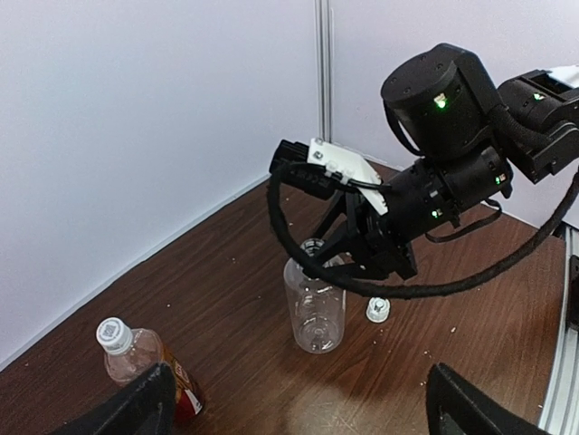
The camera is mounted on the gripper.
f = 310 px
If you covered the left half of this photo with your hand, would most of the white cap at pixel (x=113, y=334) still be visible?
A: yes B: no
Answer:
B
If the white cap at pixel (x=113, y=334) were pushed to the left in the image, would it end up nearer the photo's centre?
A: no B: yes
Answer:
A
